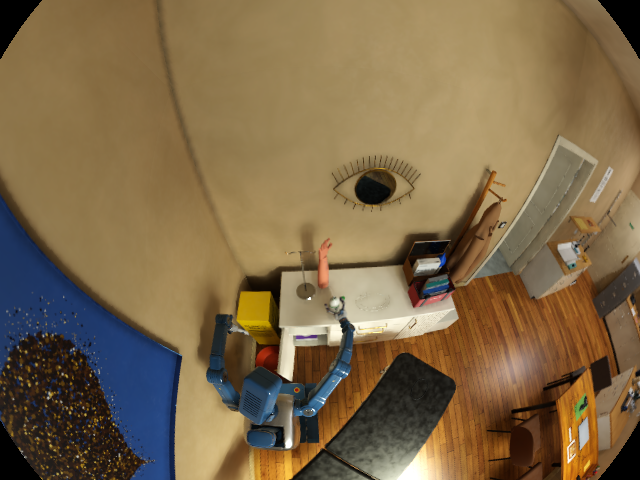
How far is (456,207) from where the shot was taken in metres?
1.46

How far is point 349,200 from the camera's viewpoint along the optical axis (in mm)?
1375

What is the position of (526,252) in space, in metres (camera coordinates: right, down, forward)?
(3.041, 0.184, 2.250)

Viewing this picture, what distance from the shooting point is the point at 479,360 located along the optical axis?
180.1 centimetres

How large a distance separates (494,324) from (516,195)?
67.18 inches

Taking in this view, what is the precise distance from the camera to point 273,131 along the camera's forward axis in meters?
1.02

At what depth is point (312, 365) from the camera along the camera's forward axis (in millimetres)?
1955

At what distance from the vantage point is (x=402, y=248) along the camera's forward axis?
1796 millimetres

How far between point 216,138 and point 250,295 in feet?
3.98

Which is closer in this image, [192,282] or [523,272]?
[192,282]

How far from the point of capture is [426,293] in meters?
1.43

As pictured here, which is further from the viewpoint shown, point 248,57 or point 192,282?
point 192,282

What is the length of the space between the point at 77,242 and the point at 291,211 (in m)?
1.21

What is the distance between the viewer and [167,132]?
80.2 centimetres

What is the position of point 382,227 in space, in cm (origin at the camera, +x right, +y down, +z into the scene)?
(46.2, -9.2, 159.2)

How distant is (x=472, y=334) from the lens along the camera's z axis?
2.02m

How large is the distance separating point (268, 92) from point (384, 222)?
1.14m

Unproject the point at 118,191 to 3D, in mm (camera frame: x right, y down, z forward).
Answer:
(-715, -172, 541)

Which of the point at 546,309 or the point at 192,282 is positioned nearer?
the point at 192,282

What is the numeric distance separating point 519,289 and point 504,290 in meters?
0.36

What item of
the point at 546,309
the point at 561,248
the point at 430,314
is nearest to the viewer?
the point at 430,314

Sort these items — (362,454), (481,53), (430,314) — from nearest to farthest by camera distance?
(481,53)
(362,454)
(430,314)

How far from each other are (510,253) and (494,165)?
2.38 m
